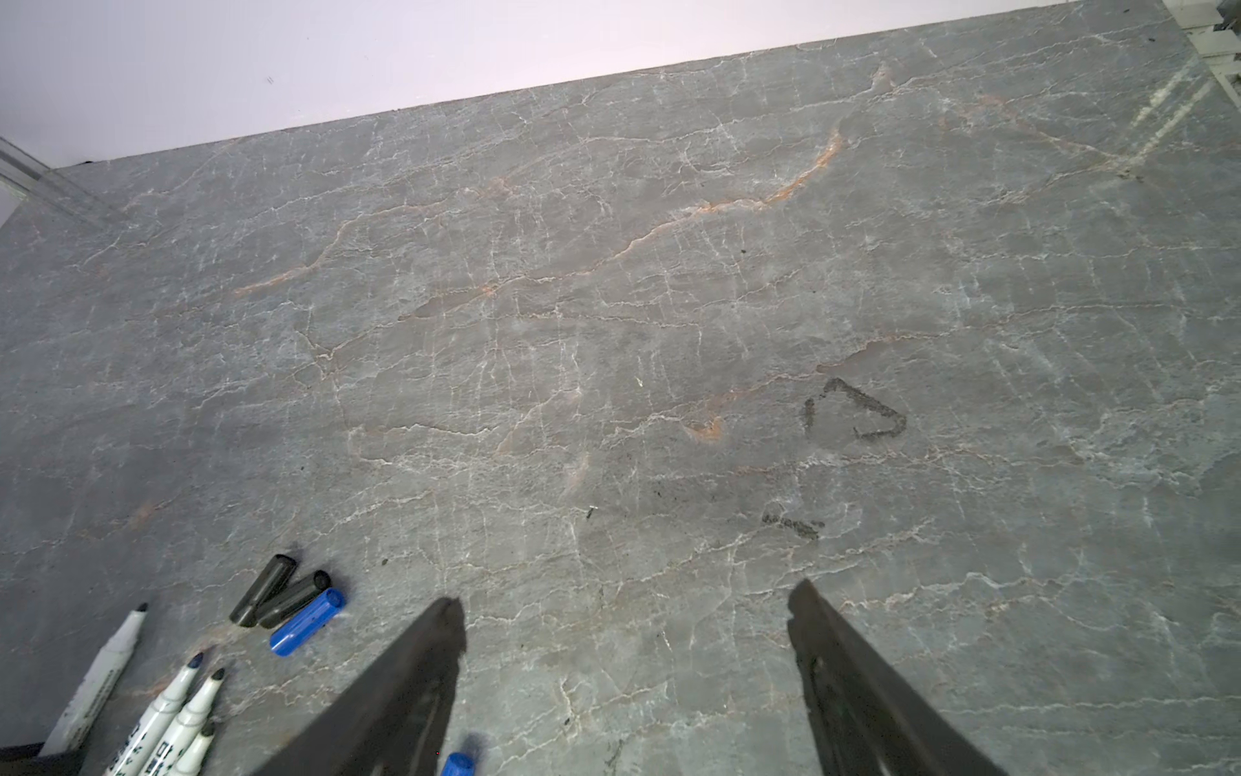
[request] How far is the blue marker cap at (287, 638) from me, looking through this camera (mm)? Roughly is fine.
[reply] 227 millimetres
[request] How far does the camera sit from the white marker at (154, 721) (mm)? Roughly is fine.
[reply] 226 millimetres
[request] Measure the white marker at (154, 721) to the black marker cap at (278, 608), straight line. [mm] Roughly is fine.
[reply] 77 millimetres
